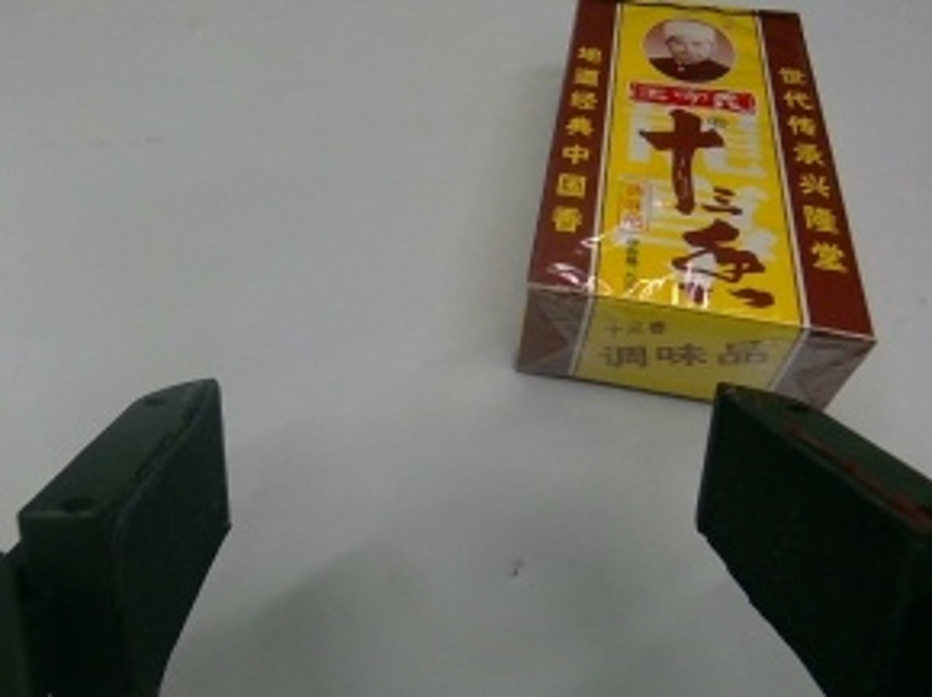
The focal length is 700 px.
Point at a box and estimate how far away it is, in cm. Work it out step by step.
Location: (695, 287)
Endpoints: (543, 190), (845, 212)
Apparent size = √((845 − 543)² + (212 − 190)²) = 303 px
True size ≈ 5.8 cm
Depth = focal length × true size / apparent size = 700 × 5.8 / 303 = 13.4 cm
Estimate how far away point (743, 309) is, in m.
0.12
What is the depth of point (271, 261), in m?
0.16
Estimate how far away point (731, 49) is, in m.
0.17
